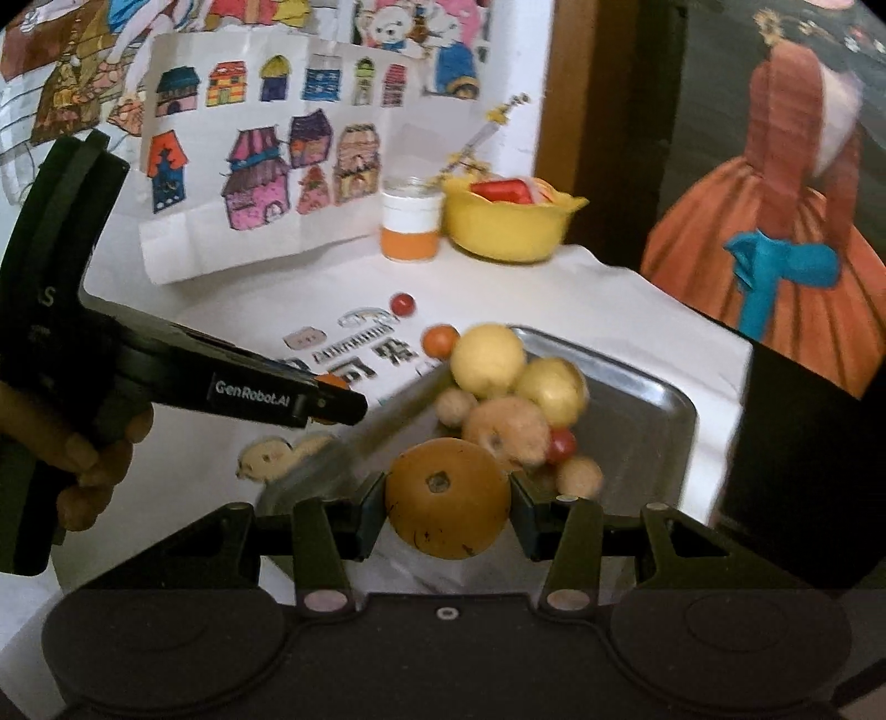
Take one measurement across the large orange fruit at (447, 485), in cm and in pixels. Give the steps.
Actual size ≈ 4.0 cm
Endpoints: (447, 437), (447, 559)
Size in pixels = 559 - 437 = 122 px
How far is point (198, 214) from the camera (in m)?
0.336
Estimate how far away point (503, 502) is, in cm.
12.5
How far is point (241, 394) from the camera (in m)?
0.128
